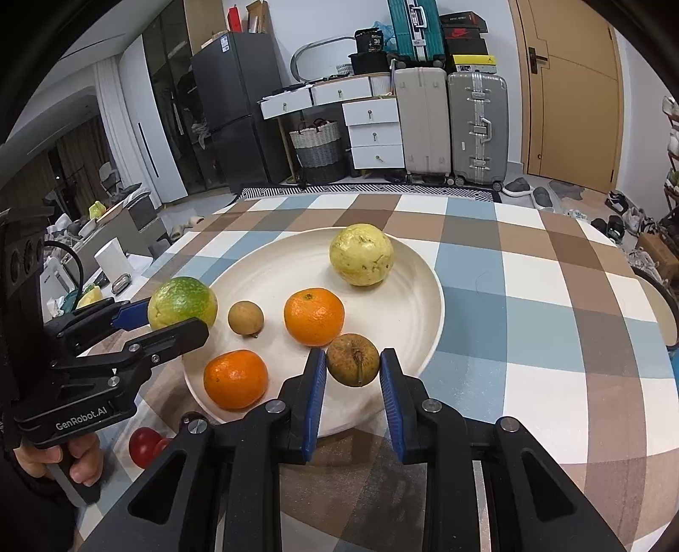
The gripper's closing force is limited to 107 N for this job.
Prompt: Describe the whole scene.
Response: A pale plate holding orange, yellow and brown round fruits sits on a checked tablecloth, with one gripper around a brown fruit and another, held by a hand, at a green and yellow fruit. Some dark red fruits lie on the cloth beside the plate. Behind the table are a dark fridge, white drawers, suitcases, a wooden door and shoes on the floor.

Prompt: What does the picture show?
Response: Two black grippers work around a plate of fruit on a table with a checked cloth, in a lived-in room.

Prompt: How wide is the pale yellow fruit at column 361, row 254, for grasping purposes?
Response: Roughly 4.7cm.

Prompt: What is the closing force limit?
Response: The closing force limit is 107 N.

